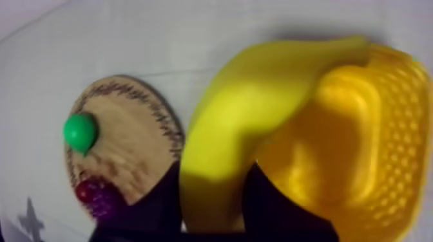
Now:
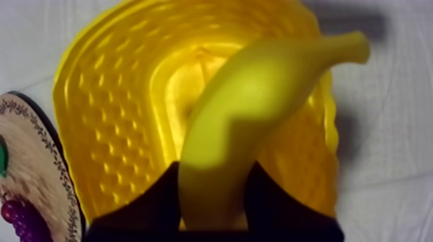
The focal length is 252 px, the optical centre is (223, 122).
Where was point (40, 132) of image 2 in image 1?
[160, 120]
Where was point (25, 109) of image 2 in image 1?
[145, 95]
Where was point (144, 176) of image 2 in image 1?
[281, 170]
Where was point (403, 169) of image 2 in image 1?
out of view
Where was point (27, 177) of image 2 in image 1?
[120, 160]
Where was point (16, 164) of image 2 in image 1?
[108, 146]
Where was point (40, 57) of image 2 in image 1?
[171, 51]
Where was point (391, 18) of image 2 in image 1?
out of view
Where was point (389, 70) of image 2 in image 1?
out of view
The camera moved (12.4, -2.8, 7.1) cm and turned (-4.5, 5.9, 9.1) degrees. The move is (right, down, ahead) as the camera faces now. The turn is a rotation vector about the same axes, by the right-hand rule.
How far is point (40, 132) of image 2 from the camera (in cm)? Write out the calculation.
Same point in image 1: (160, 120)
Lens distortion: too large to triangulate
Estimated depth ≈ 28.1 cm
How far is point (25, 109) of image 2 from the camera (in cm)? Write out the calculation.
Same point in image 1: (145, 95)
Lens distortion: too large to triangulate
Estimated depth ≈ 28.1 cm
